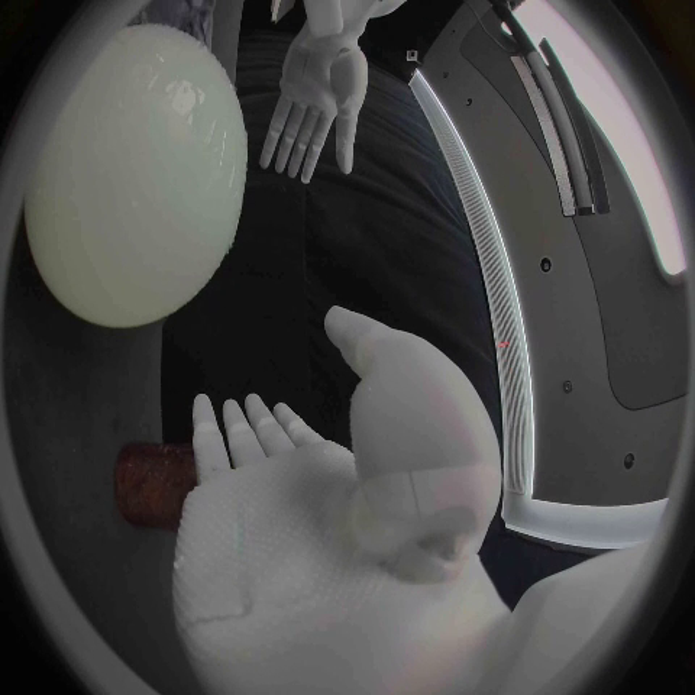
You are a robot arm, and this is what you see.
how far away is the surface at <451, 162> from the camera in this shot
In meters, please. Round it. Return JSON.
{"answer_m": 1.32}

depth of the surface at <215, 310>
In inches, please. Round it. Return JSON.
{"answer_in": 21}

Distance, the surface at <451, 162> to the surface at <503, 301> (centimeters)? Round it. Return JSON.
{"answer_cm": 111}

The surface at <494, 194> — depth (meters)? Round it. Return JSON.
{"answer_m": 1.05}

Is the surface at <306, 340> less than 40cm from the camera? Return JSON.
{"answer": false}

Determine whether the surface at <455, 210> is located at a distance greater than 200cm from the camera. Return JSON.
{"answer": false}

